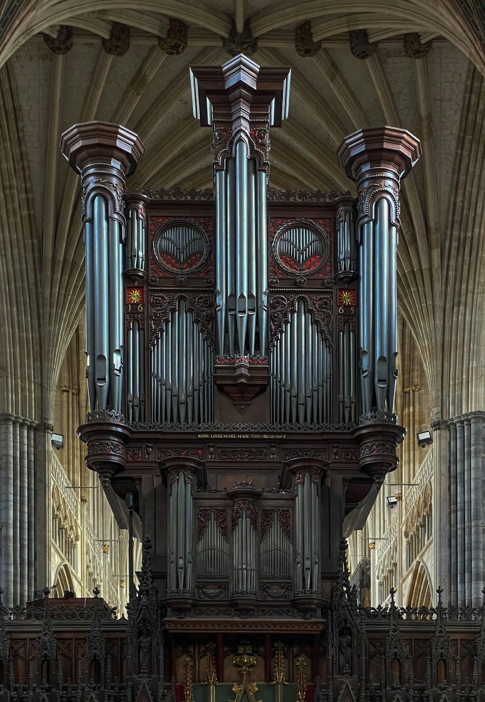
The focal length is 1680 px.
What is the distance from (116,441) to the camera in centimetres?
2092

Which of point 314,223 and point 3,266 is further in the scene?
point 3,266

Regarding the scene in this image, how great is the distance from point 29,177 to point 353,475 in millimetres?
17194

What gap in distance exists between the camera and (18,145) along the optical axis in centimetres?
3566

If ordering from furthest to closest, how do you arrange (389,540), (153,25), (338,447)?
1. (389,540)
2. (153,25)
3. (338,447)

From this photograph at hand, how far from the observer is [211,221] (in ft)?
73.6

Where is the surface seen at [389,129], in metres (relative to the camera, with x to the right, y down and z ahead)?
(1.96, -2.95, 22.36)

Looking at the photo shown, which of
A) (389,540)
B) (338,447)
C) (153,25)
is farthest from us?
(389,540)

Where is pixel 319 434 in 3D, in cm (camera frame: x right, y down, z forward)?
(98, 106, 2128)

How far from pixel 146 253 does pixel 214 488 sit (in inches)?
132

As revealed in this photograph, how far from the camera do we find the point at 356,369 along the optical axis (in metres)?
21.7

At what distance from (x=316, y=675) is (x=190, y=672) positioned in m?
1.53

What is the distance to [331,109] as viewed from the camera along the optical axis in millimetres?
36750

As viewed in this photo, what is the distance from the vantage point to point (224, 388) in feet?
70.2

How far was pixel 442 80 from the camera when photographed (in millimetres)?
34969

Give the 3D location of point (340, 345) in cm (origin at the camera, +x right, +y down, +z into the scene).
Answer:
(127, -7, 2188)

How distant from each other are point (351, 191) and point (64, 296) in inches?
285

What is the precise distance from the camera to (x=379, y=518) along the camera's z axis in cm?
4756

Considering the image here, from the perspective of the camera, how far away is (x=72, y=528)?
4166cm

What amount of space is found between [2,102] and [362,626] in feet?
58.8

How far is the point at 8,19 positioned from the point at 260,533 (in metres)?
11.1

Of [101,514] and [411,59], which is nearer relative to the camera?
[411,59]
